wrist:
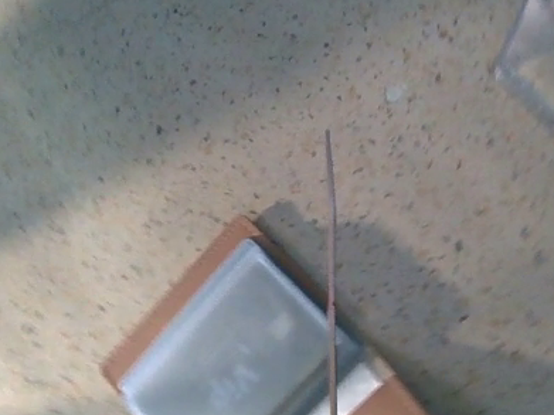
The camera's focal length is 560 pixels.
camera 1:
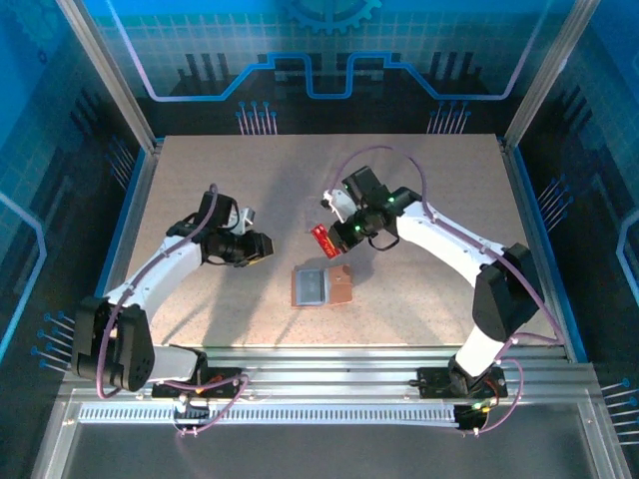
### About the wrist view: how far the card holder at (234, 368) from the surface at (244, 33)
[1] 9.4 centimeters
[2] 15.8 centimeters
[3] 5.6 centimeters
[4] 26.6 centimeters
[2] 15.8 centimeters

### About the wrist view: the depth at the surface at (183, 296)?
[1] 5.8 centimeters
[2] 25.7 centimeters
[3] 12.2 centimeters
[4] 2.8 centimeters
[2] 25.7 centimeters

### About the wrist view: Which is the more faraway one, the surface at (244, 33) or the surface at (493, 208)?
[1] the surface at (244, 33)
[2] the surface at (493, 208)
[1] the surface at (244, 33)

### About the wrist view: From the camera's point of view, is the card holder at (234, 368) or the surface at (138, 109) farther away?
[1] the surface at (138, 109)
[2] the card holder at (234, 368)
[1] the surface at (138, 109)

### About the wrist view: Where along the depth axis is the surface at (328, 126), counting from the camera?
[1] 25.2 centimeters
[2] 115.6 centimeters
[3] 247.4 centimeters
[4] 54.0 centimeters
[1] 25.2 centimeters

